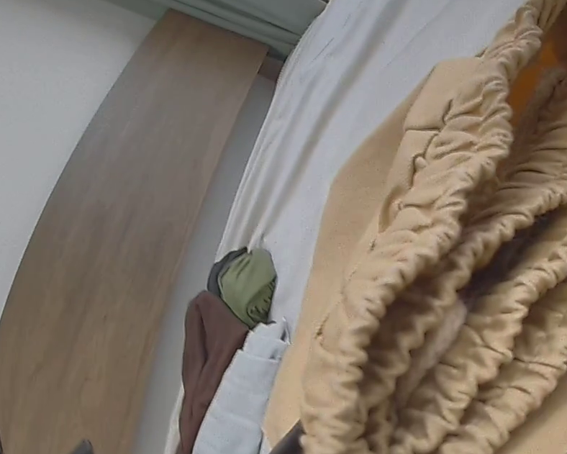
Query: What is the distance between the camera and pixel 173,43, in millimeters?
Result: 1179 millimeters
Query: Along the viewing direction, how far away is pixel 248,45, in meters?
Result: 1.249 meters
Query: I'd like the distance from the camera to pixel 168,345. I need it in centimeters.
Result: 94.9 centimeters
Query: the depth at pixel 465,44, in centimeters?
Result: 23.7 centimeters
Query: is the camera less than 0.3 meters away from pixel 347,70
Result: no
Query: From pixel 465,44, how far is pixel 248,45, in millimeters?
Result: 1157 millimeters
